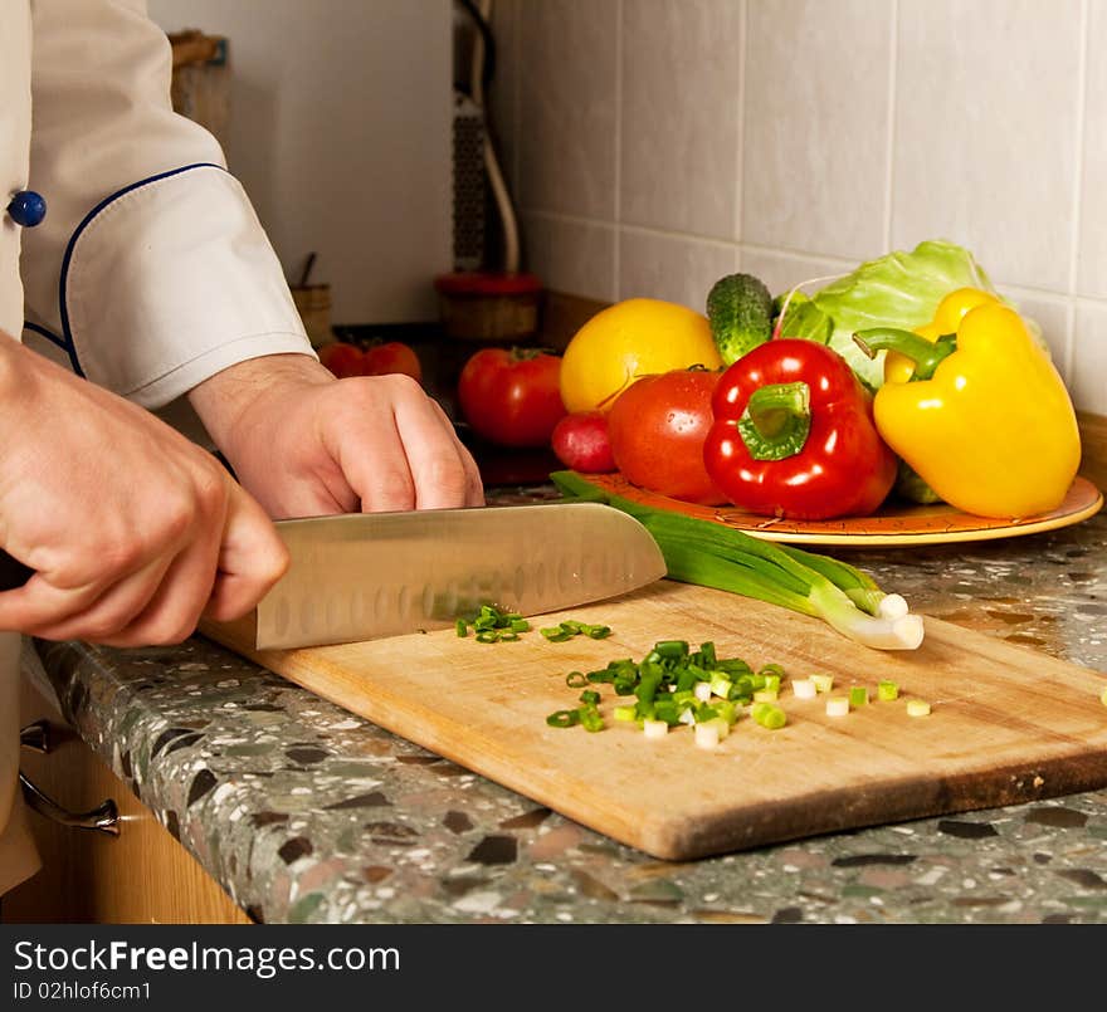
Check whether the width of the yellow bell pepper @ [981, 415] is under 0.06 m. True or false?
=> False.
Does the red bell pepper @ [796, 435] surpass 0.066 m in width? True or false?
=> True.
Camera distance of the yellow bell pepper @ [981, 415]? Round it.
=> 1.2 m.
